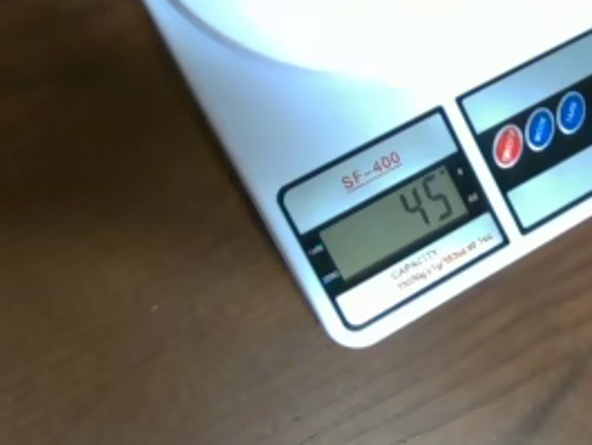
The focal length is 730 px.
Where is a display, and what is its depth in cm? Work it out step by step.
Location: (421, 206)
Opposite edges: (332, 256), (455, 188)
Size in the image = √((455 - 332)² + (256 - 188)²) = 141 px
Physical size ≈ 5.0 cm
Depth = focal length · physical size / size in the image = 730 · 5.0 / 141 = 25.9 cm
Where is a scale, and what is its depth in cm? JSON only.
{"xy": [430, 115], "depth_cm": 25.5}
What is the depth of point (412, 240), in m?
0.254
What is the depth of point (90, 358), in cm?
24.6
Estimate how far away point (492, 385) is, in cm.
27.4
